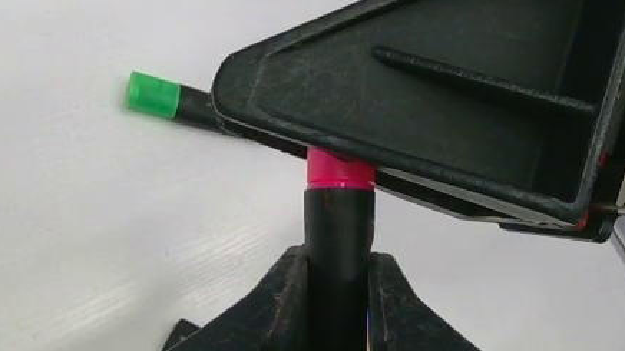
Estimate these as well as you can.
Q: At what distance from the camera does the pink cap at pixel column 328, row 171 appear?
A: Around 5.1in.
Q: Determine the physical width of the green cap at pixel column 151, row 95.
A: Around 1.3in.
Q: Tell me the distance from the viewpoint to the green cap at pixel column 151, row 95.
A: Around 14.8in.
